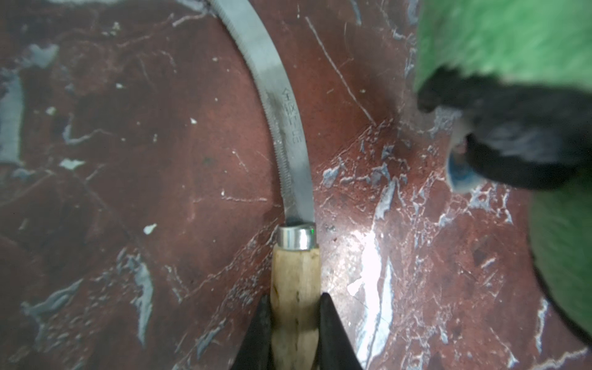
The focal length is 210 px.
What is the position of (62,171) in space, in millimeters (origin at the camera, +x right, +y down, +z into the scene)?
(-99, -5, 88)

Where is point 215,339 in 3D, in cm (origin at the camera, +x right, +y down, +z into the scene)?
(-3.7, 6.8, 9.7)

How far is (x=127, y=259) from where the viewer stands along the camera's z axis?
0.300 feet

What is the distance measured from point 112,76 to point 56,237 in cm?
6.9

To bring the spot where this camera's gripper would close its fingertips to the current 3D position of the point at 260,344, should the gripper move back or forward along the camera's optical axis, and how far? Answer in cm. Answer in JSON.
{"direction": "back", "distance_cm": 2.9}

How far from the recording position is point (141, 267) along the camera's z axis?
0.303 feet

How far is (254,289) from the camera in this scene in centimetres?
9.9

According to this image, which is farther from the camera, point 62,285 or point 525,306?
point 525,306

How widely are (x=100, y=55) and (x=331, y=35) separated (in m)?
0.106

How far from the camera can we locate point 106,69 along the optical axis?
90 mm

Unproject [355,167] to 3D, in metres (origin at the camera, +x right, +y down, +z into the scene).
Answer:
(0.031, -0.008, 0.107)

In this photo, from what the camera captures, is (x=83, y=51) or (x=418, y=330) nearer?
(x=83, y=51)

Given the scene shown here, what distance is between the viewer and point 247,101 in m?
0.099

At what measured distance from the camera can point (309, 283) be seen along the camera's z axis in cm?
8.2

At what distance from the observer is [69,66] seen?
8.8 cm

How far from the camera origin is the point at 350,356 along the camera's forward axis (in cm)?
6.1

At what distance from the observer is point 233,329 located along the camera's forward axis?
9.8 centimetres

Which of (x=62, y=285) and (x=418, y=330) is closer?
(x=62, y=285)

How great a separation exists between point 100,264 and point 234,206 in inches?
2.41

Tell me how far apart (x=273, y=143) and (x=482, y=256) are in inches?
5.19

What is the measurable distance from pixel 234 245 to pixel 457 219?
121mm

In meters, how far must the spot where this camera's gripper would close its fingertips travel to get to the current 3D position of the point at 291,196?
0.045

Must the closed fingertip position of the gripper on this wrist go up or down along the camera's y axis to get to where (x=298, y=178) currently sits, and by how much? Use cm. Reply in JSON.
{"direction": "up", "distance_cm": 5.3}

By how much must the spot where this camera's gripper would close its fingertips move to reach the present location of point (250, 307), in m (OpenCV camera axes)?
(-0.021, 0.004, 0.004)

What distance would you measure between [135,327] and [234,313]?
4.3 cm
